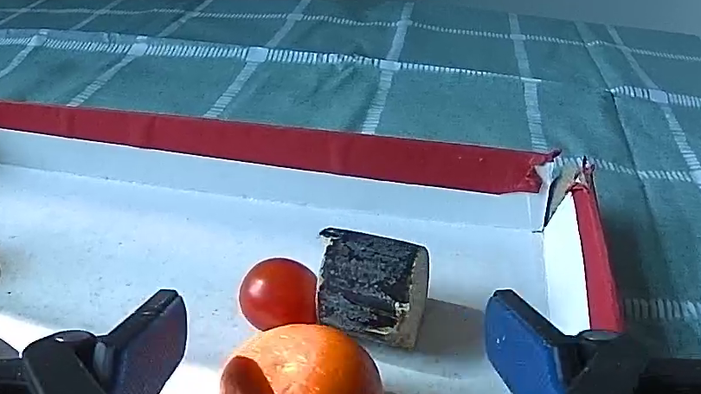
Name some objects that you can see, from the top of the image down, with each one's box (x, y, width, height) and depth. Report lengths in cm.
black and white block: [317, 228, 112, 122], 19.2 cm
red cherry tomato: [238, 257, 79, 74], 20.3 cm

